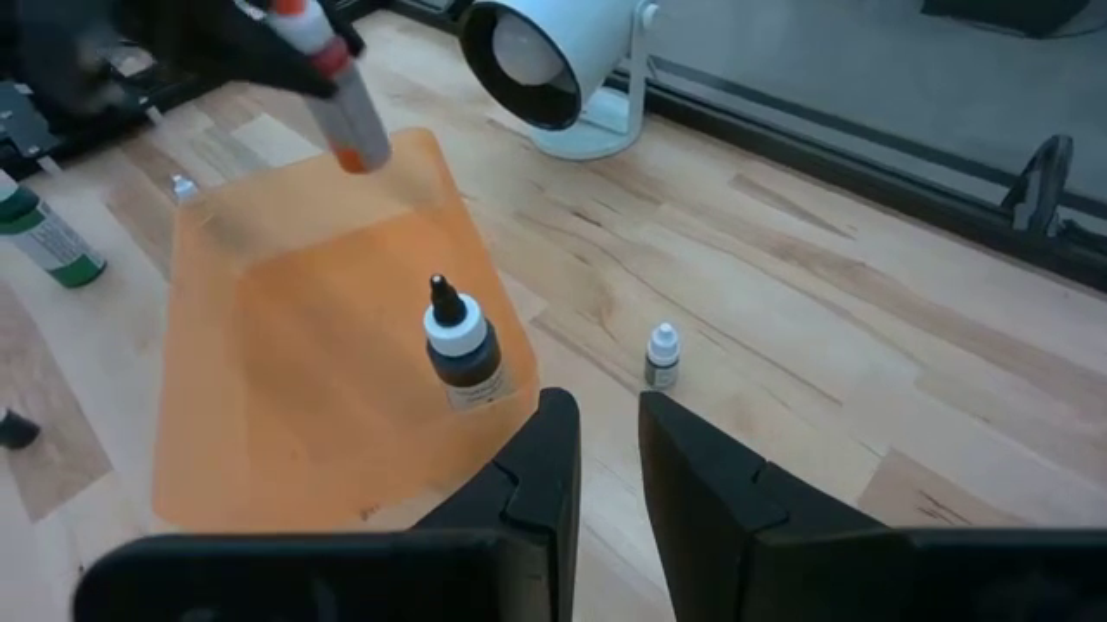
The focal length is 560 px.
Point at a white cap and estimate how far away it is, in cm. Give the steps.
Pixel: (455, 339)
Edges: (429, 338), (482, 316)
Span in the image = sqrt((482 - 429)^2 + (338 - 316)^2) = 57 px
Real span ≈ 2.6 cm
Distance = focal length * real span / span in the image = 560 * 2.6 / 57 = 25.5 cm
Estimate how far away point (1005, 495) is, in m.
0.284
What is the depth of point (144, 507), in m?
0.324
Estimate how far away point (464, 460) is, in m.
0.309
